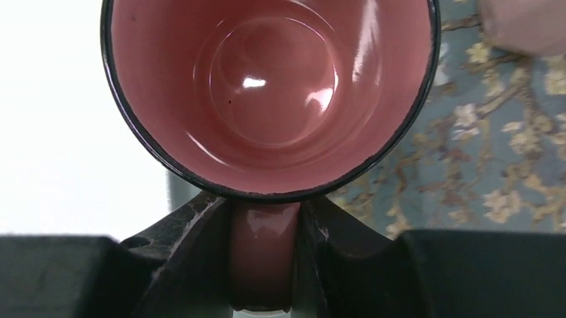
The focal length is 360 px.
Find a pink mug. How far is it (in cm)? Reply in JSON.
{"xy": [271, 31], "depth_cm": 12.8}
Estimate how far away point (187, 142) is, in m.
0.103
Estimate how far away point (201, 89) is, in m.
0.124
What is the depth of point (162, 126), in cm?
9.7
